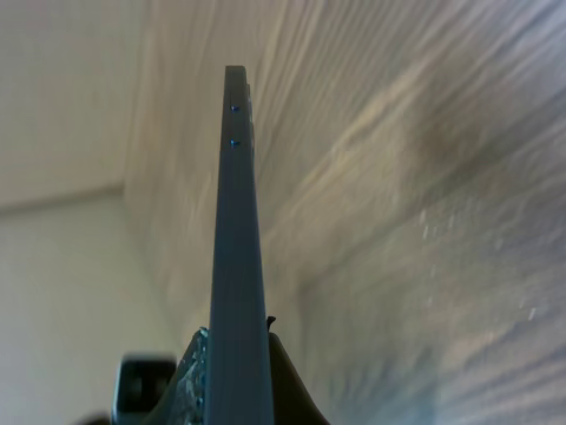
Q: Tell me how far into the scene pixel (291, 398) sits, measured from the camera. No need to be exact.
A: 62 mm
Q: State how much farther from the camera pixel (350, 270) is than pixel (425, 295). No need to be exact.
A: 54 mm
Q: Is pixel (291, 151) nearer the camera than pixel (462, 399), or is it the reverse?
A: pixel (462, 399)
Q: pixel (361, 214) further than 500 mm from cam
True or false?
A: false
